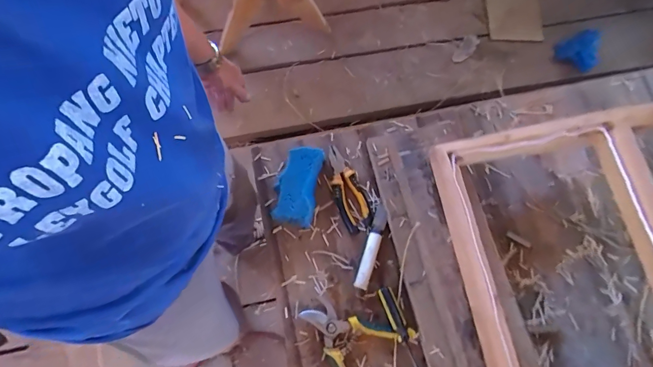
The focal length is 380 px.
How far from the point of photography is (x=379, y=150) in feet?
2.217

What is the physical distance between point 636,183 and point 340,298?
0.476 m

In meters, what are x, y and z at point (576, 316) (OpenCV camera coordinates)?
(0.430, 0.228, 0.649)

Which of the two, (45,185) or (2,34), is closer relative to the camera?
(2,34)

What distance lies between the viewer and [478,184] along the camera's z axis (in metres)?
0.696

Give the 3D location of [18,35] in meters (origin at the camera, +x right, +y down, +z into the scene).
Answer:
(-0.137, -0.066, 0.168)

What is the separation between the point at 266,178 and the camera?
693mm

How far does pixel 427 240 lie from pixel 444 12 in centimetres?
109.1

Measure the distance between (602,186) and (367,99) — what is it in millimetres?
881

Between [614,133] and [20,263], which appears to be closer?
[20,263]

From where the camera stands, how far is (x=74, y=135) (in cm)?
21.0

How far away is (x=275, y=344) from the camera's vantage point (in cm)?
127.5

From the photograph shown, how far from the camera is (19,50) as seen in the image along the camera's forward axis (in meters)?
0.171

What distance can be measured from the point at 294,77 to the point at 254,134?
10.87 inches

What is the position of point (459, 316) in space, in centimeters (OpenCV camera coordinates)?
(20.0, 20.0, 56.7)

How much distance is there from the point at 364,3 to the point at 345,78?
34.3cm

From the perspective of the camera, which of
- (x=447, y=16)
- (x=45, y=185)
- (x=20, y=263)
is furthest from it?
(x=447, y=16)

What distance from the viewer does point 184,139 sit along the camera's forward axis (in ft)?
1.108

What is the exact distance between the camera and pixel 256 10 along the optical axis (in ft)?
4.193

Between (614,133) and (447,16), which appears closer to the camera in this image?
(614,133)

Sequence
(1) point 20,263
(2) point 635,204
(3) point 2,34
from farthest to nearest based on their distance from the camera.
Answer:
(2) point 635,204 > (1) point 20,263 > (3) point 2,34

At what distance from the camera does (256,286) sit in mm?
1324

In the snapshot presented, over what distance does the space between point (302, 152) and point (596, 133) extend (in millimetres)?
461
